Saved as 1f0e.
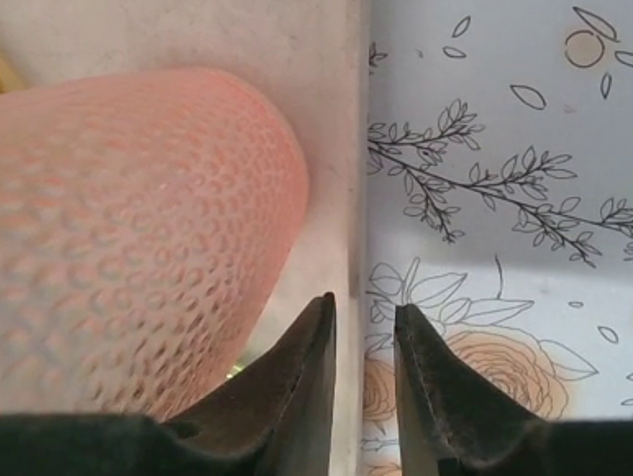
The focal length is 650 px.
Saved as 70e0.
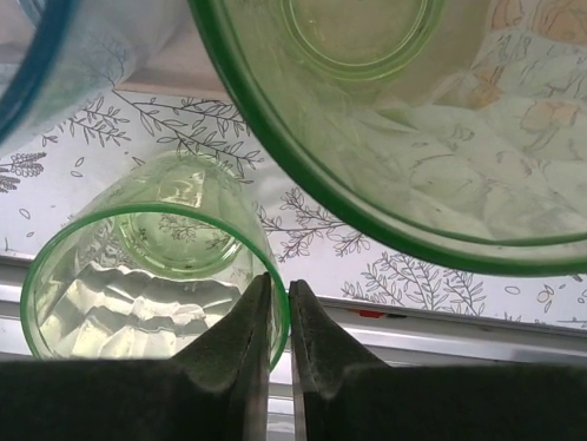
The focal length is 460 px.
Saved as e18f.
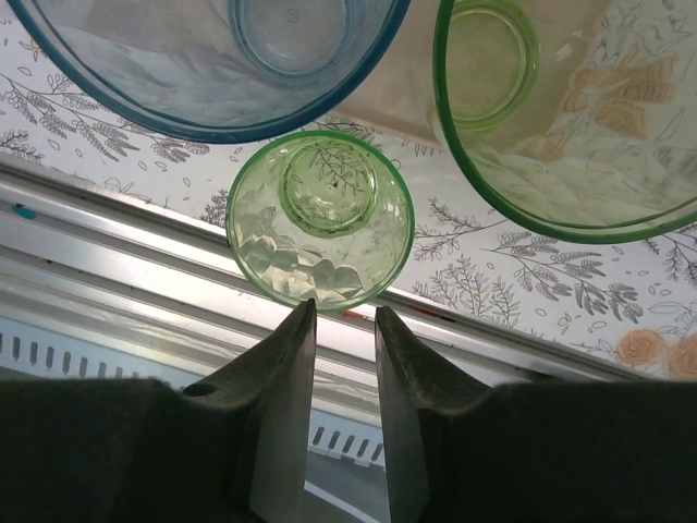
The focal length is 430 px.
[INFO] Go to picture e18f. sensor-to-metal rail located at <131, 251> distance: 25.5cm
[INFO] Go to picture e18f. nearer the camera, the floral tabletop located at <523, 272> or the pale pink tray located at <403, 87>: the pale pink tray
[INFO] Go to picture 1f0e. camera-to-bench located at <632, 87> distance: 12.1cm
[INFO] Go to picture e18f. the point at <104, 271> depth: 26.0cm
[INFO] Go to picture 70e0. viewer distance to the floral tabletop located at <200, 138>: 19.0cm
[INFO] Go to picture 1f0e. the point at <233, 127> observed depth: 14.0cm
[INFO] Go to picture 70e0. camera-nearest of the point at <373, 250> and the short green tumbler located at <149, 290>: the short green tumbler located at <149, 290>
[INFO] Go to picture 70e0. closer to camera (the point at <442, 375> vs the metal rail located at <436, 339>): the point at <442, 375>
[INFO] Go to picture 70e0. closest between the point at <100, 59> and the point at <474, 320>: the point at <100, 59>
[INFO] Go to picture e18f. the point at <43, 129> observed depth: 22.8cm
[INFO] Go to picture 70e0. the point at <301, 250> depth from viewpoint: 21.0cm
